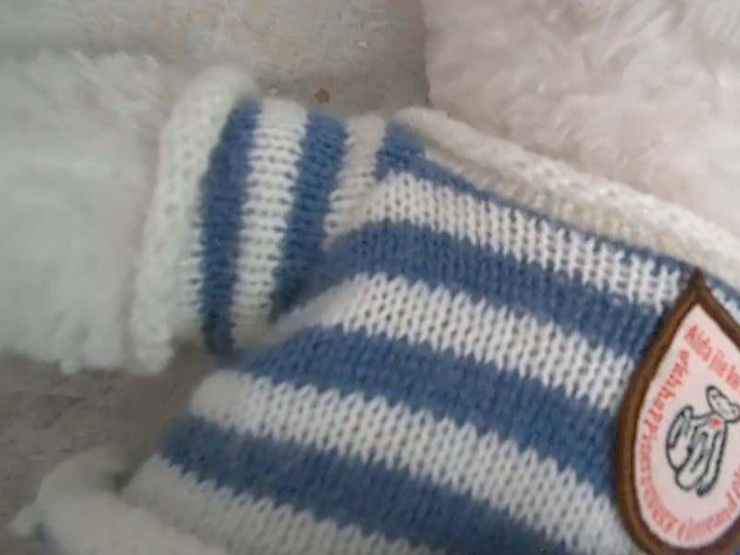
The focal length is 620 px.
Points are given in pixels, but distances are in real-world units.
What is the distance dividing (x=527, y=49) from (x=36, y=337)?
0.299ft

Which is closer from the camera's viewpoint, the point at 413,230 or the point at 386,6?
the point at 413,230

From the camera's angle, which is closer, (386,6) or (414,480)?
(414,480)

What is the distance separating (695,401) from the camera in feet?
0.28

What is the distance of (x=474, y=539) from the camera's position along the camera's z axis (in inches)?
3.47

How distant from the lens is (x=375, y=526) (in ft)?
0.30

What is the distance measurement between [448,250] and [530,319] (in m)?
0.02

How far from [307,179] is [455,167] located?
0.02 meters

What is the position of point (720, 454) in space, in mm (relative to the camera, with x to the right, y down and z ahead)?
(54, 26, 87)

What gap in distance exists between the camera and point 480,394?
9.0cm

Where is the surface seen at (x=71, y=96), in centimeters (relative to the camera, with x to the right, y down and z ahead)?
(-4.4, -2.7, 11.5)

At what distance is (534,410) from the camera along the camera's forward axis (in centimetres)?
8.8

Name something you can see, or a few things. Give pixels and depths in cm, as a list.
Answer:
- shield badge (704, 422): 8.6 cm
- striped sweater (458, 354): 9.1 cm

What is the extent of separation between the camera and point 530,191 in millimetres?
96

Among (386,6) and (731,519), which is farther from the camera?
(386,6)

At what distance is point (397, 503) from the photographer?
0.09 metres

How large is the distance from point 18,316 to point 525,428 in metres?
0.08

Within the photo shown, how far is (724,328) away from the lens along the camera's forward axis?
0.09 meters
